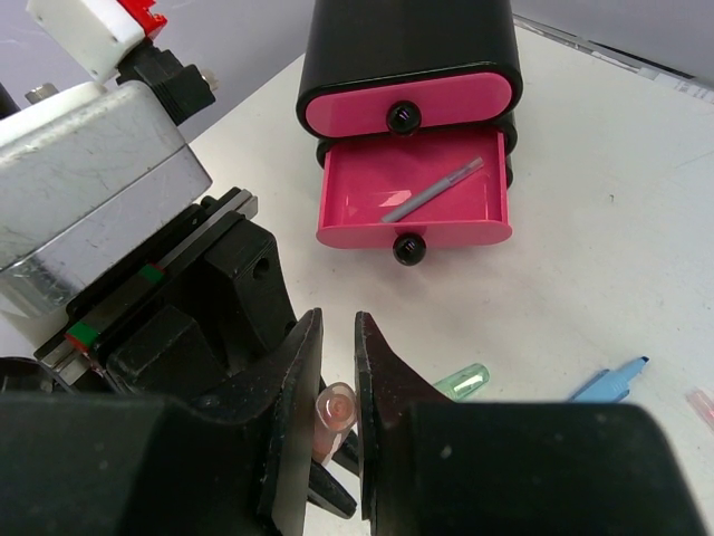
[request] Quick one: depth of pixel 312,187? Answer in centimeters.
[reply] Close to 53.2 centimeters.
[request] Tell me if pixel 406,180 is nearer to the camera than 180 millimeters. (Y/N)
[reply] N
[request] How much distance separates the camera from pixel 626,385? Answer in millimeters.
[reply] Depth: 361 millimeters.
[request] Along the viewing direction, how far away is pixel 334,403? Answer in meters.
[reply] Around 0.118 meters.
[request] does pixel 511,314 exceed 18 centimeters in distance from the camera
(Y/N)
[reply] Y
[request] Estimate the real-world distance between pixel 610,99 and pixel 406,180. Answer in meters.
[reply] It's about 0.280 meters.
